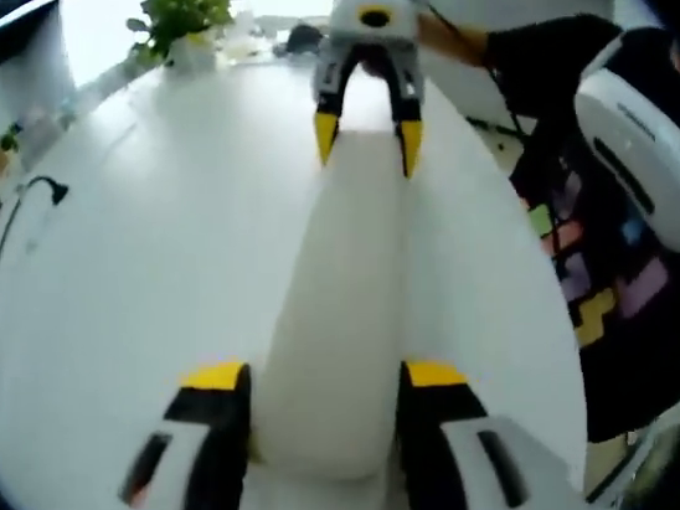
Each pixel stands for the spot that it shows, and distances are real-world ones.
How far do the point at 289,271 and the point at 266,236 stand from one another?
0.035 metres

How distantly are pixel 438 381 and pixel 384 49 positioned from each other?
0.875ft

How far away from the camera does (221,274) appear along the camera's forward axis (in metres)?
0.156

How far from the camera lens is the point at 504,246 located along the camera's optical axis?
0.179m

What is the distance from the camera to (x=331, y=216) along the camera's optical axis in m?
0.148

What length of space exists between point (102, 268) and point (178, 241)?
82 mm

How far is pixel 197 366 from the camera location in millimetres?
119

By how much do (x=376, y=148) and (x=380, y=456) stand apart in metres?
0.210

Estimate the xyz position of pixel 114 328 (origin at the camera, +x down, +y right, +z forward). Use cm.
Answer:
(5.2, -15.4, 12.3)

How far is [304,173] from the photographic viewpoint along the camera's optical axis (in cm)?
22.1

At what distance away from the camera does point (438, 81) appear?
1.728m

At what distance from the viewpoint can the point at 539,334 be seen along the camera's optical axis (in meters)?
0.134

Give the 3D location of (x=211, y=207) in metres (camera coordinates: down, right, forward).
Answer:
(-0.039, -0.105, 0.193)

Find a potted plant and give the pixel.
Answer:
[181, 11]

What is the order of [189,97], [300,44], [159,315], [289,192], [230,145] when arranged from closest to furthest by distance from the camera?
[159,315]
[289,192]
[230,145]
[189,97]
[300,44]

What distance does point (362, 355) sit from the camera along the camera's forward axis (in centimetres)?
9.9

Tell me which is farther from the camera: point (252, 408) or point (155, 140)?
point (155, 140)

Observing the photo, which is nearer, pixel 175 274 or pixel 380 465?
pixel 380 465

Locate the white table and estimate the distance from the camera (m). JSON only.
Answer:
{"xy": [132, 228], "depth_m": 0.178}
